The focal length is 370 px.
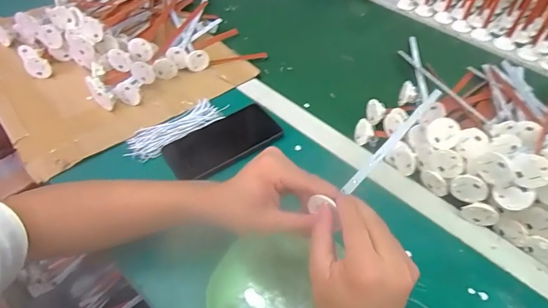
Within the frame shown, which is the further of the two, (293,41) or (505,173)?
(293,41)

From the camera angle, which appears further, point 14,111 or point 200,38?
point 200,38

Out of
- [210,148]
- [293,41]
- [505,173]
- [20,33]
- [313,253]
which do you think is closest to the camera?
[313,253]

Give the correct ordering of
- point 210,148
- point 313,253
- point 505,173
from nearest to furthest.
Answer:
point 313,253 < point 505,173 < point 210,148

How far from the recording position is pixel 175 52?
0.590 m

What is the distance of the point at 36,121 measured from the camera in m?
0.537

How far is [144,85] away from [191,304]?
35.8cm

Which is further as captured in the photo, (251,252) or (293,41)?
(293,41)

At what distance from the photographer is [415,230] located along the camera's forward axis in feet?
1.441

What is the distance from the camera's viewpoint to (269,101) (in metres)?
0.580

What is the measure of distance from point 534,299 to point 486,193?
120 millimetres

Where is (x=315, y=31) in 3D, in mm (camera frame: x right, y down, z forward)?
(88, -259, 771)

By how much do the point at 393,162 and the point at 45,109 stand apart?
0.522m

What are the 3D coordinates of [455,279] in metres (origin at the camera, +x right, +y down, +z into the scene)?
(0.202, 0.139, 0.407)

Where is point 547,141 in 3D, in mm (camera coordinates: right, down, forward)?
(334, -15, 447)

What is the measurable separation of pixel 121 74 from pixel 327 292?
468mm

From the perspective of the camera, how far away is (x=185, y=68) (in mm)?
611

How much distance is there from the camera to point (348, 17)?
79.5 cm

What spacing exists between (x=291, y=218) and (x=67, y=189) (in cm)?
23.0

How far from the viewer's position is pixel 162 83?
1.957ft

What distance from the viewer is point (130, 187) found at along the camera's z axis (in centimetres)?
38.2

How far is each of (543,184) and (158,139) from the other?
464 millimetres

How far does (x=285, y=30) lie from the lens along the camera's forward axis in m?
0.771
